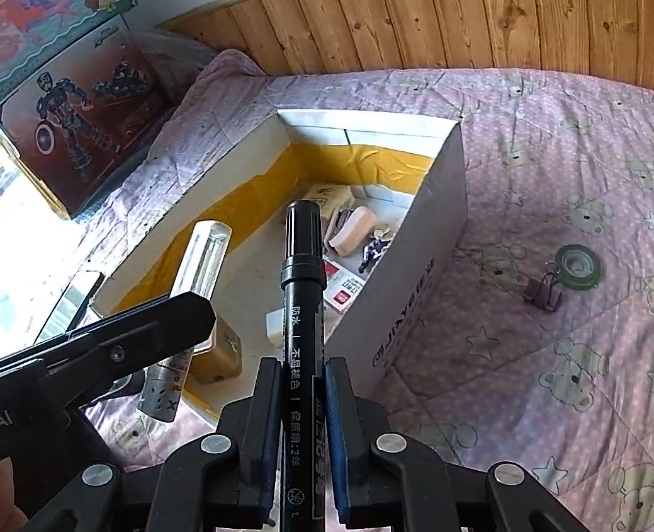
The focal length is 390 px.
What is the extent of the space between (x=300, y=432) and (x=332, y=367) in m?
0.02

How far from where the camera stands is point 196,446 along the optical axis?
7.6cm

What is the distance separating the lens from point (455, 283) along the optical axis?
35.2cm

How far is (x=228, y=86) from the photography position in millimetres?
818

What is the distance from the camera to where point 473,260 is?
36.2cm

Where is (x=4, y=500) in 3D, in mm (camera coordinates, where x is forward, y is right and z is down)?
(87, -119, 89)

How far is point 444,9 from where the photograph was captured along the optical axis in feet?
1.79

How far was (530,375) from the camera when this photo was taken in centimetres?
27.3

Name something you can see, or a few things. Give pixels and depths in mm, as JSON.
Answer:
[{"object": "pink bear quilt", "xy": [616, 346], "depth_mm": 257}]

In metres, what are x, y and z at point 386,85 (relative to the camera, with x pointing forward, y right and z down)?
(0.650, 0.112, -0.328)

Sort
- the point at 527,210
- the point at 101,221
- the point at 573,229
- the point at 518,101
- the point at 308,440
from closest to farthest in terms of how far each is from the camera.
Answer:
the point at 308,440, the point at 573,229, the point at 527,210, the point at 518,101, the point at 101,221

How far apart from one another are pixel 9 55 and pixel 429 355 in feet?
3.20

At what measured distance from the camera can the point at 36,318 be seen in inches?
21.23

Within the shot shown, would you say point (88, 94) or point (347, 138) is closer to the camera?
point (347, 138)

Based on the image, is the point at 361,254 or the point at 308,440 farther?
the point at 361,254

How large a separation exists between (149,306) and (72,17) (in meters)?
0.97

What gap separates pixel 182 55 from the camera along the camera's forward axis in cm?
83.1

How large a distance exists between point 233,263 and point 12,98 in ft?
2.13
